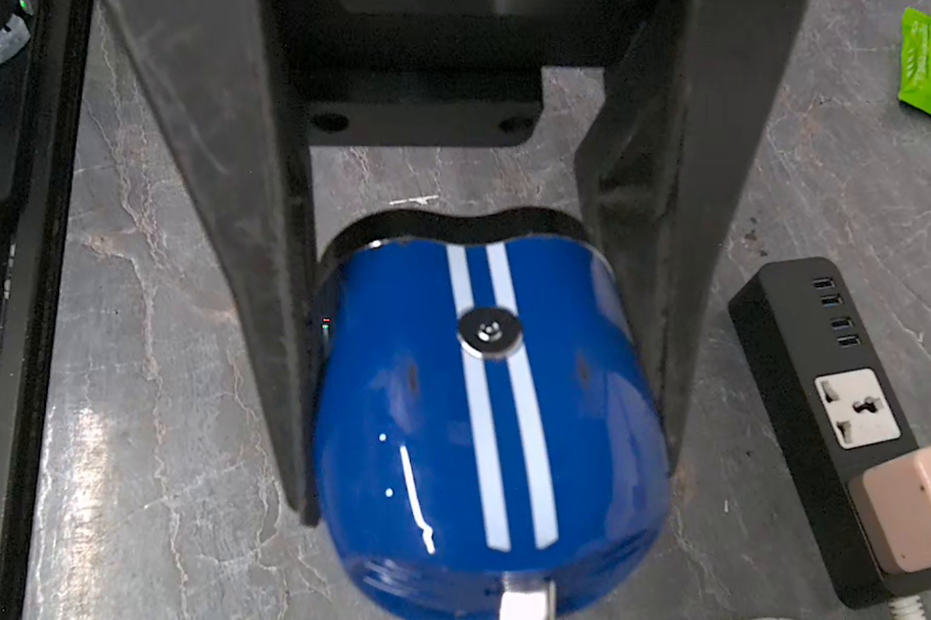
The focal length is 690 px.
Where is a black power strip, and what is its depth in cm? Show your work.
Pixel: (835, 414)
Endpoints: (783, 455), (901, 406)
Size in pixels = √((901 - 783)² + (455 - 406)²) = 128 px
Physical size ≈ 5.9 cm
Depth = focal length × physical size / size in pixels = 690 × 5.9 / 128 = 31.8 cm
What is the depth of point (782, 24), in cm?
10.5
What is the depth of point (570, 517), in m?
0.093
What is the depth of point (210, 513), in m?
0.276
